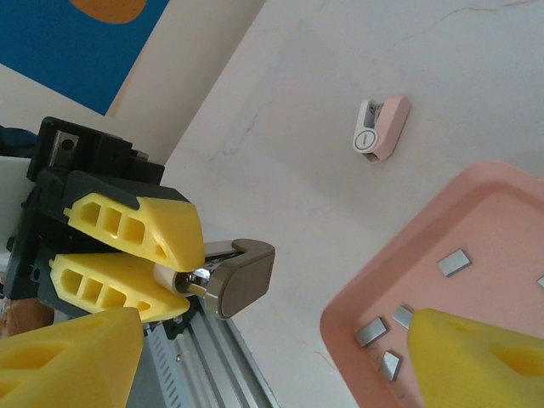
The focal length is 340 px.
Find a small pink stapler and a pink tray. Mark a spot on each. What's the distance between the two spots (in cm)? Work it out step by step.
Small pink stapler: at (380, 122), depth ≈ 31.6 cm
Pink tray: at (488, 212), depth ≈ 24.6 cm
Difference in the image plane ≈ 10.1 cm
Depth difference = 31.6 - 24.6 = 7.0 cm
Total distance = sqrt(difference in the image plane^2 + depth difference^2) = sqrt(10.1^2 + 7.0^2) = 12.3 cm
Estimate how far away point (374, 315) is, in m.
0.277
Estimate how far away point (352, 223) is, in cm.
32.7
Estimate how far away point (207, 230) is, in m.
0.498
